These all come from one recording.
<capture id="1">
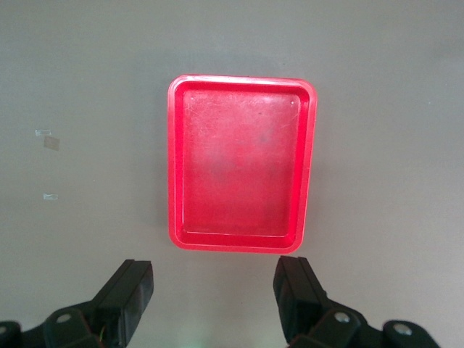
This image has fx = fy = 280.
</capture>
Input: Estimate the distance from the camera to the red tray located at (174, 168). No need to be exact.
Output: roughly 53 cm
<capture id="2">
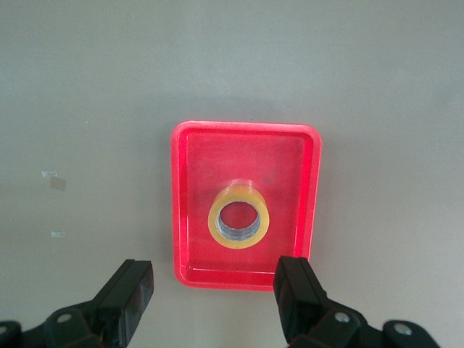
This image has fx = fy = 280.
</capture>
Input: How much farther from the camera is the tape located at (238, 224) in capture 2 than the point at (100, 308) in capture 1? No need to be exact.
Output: 43 cm
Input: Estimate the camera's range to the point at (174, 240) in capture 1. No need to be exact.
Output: roughly 56 cm
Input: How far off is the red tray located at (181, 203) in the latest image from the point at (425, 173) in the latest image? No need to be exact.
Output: roughly 47 cm
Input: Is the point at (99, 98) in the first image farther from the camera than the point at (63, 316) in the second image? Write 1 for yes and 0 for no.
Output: 1
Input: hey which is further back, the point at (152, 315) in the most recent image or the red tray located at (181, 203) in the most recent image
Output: the point at (152, 315) in the most recent image
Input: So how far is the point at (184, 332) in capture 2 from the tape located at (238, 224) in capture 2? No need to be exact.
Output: roughly 29 cm
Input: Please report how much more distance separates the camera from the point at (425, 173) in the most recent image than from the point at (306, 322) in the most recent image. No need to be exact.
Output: roughly 38 cm
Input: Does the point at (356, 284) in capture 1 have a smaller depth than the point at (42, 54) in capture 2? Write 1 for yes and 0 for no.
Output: 0
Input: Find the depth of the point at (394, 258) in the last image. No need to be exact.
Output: roughly 56 cm
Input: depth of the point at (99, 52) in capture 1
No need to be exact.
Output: roughly 51 cm
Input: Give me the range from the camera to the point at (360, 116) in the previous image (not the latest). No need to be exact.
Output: roughly 53 cm
